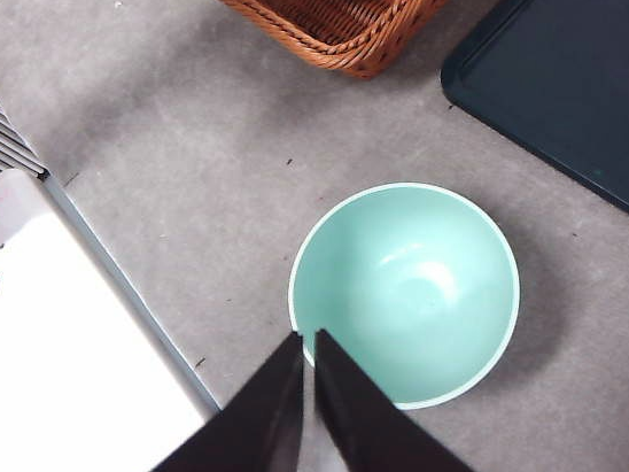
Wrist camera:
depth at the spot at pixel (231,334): 14.0 inches
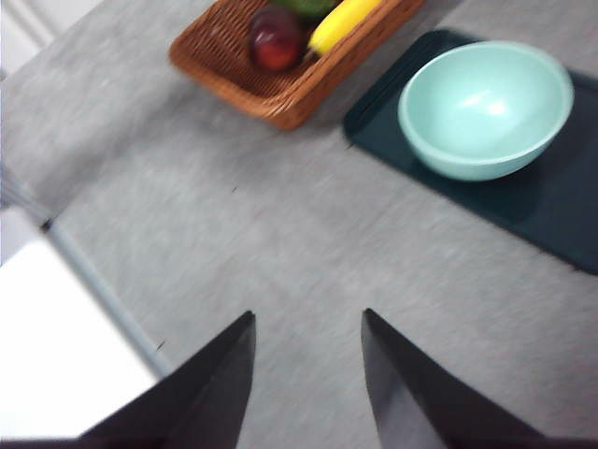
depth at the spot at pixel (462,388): 3.1 inches
